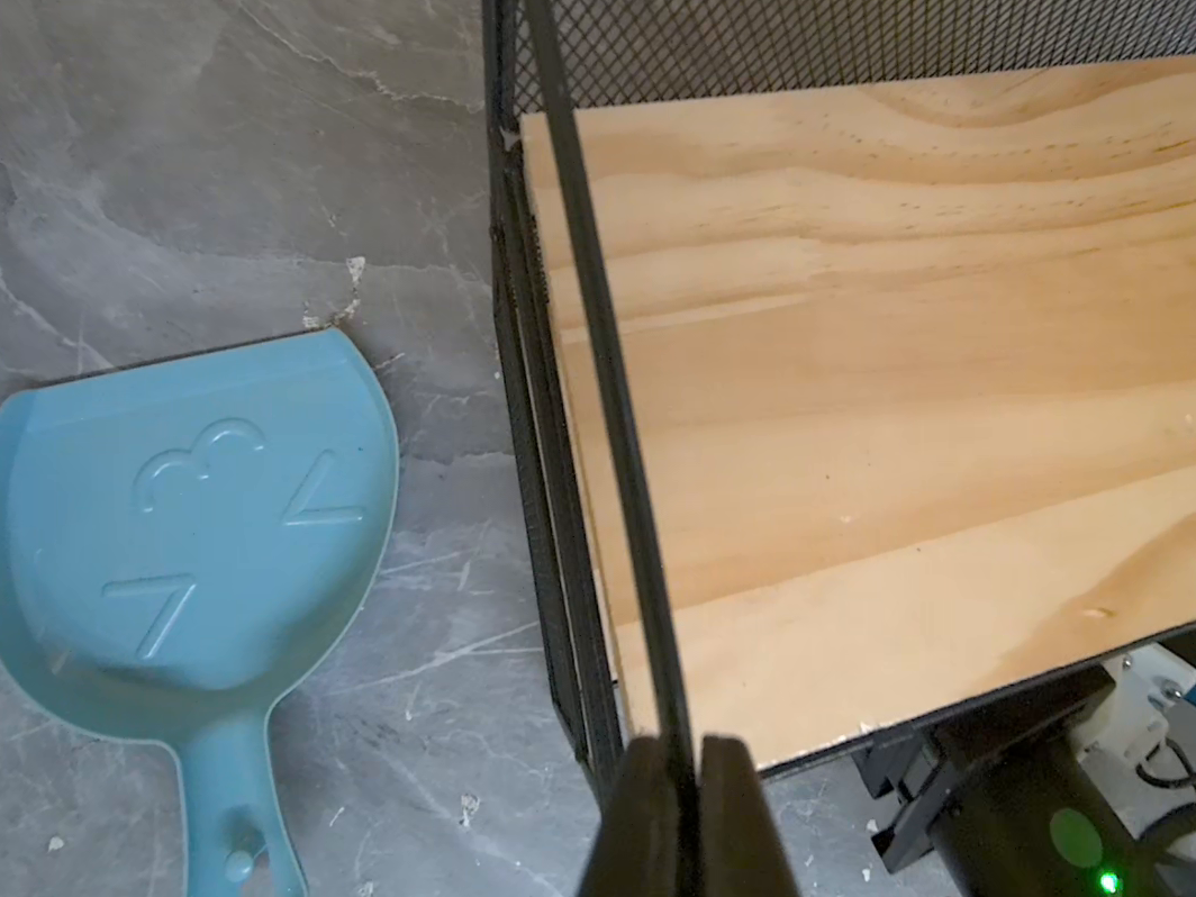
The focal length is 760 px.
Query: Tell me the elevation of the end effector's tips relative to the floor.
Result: roughly 23.1 centimetres
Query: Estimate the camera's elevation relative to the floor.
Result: roughly 33.2 centimetres
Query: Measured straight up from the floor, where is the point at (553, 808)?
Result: roughly 0.0 centimetres
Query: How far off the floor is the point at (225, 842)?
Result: roughly 2.8 centimetres
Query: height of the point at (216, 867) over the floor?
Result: roughly 2.9 centimetres
